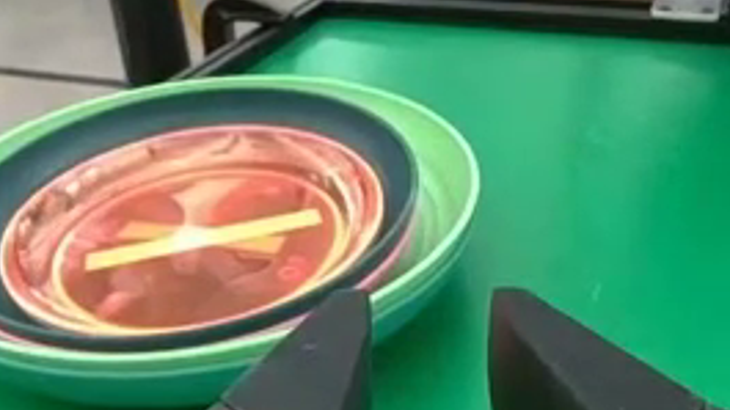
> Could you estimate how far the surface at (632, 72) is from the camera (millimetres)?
It's 635 mm away.
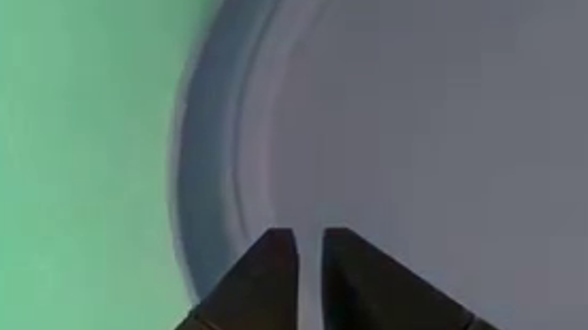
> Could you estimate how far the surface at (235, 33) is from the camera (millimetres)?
It's 162 mm away.
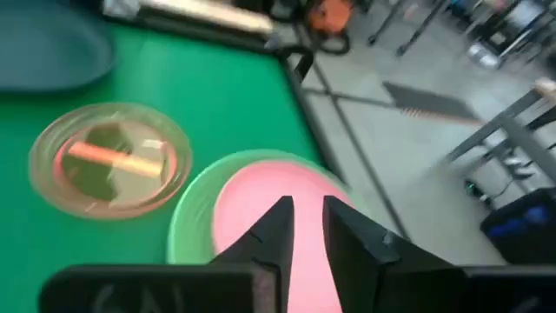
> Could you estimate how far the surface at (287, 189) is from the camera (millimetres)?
It's 372 mm away.
